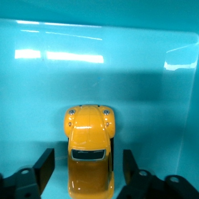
the depth at the car @ column 89, row 153? In centimetres, please. Round it. Say it as you would aloud.
fourteen centimetres
Camera-to-point at column 185, row 24 range? In centimetres, please. Round it. Say it as you would aloud.
fourteen centimetres
Ranking the point at column 173, row 189 and the point at column 20, row 93 by distance from the camera, which comes out farther?
the point at column 20, row 93
The car @ column 89, row 153 to the point at column 91, row 37, how far? In centimetres, please. Round it. Say it as you would aloud.
eleven centimetres
Estimate how far from the lens the point at column 91, row 37 is. In centimetres, please. Round it. Say it as you would aloud.
fifteen centimetres
